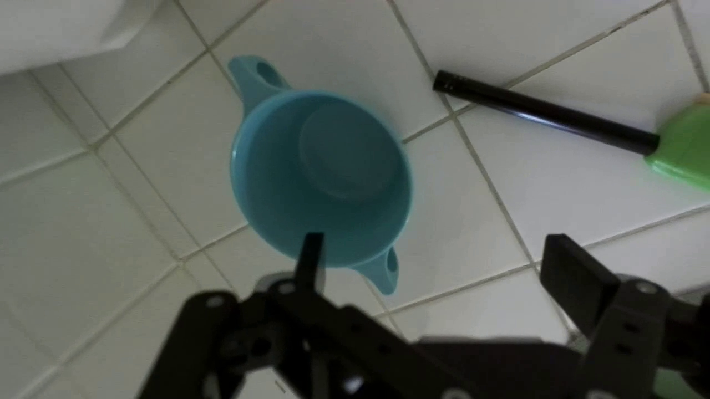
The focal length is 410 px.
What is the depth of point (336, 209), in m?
0.261
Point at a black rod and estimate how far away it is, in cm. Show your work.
Pixel: (612, 133)
Edge pixels: (435, 79), (657, 147)
Apparent size = √((657 - 435)² + (147 - 79)²) = 232 px
True size ≈ 11.7 cm
Depth = focal length · true size / apparent size = 410 · 11.7 / 232 = 20.7 cm
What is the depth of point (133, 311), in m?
0.300
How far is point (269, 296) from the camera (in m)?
0.111
